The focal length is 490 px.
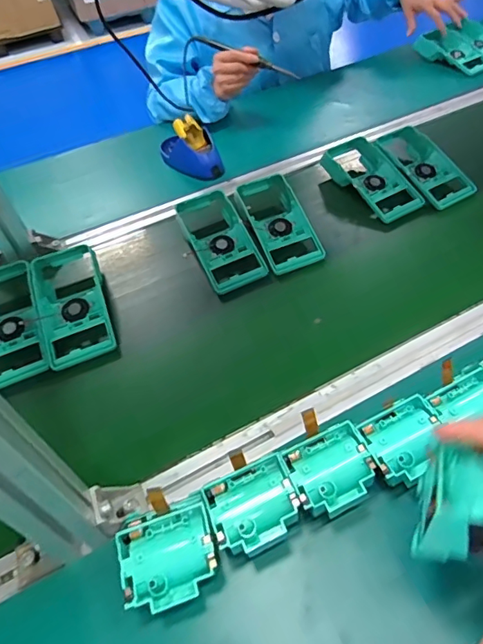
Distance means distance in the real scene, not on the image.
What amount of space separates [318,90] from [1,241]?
84.3 cm

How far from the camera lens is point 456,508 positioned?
1.065 ft

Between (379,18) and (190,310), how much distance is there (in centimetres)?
98.3

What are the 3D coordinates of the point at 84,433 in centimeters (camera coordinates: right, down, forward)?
(-16.4, 11.5, 55.3)

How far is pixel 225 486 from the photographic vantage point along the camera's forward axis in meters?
0.459

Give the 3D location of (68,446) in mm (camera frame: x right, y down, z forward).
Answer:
(-175, 124, 539)

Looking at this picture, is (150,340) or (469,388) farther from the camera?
(150,340)

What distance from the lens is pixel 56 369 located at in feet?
2.055

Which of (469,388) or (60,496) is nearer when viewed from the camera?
(60,496)

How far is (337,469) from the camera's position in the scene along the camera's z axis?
44.4 cm

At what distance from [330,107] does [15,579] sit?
1.108m

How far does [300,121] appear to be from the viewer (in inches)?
46.31

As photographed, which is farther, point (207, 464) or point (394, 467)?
point (207, 464)

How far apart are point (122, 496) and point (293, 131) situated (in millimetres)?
969

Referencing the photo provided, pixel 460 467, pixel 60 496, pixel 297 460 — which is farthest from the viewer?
pixel 297 460

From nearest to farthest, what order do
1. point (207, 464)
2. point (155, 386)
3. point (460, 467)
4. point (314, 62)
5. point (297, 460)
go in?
1. point (460, 467)
2. point (297, 460)
3. point (207, 464)
4. point (155, 386)
5. point (314, 62)

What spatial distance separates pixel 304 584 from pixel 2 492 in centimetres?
24.0

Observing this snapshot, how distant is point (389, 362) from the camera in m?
0.557

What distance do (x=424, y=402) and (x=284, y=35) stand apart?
943 mm

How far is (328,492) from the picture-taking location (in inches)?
17.15

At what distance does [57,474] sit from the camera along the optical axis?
1.350 feet

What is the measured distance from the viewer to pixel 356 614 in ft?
1.319

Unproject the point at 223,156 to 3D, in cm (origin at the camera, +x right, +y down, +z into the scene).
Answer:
(-4.1, -39.3, 111.6)
